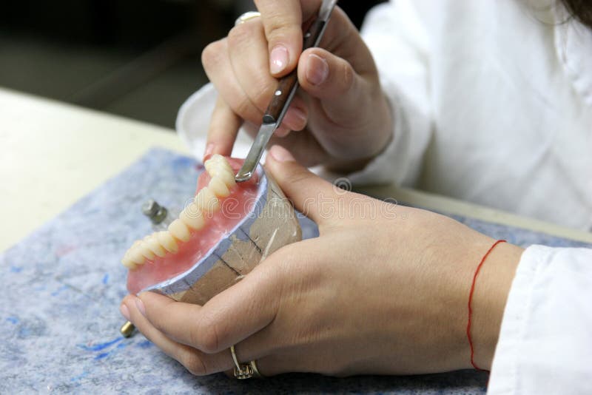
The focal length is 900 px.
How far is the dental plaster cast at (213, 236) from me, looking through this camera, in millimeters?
Estimated at 354 millimeters.

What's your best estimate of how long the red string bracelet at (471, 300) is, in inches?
I'd guess 1.9 inches.

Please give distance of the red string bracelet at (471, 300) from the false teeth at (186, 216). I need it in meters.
My estimate is 0.115 meters.

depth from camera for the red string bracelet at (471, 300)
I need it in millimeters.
Roughly 344 millimeters from the viewpoint.

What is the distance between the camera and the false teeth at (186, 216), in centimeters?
That's 35.2 centimeters.

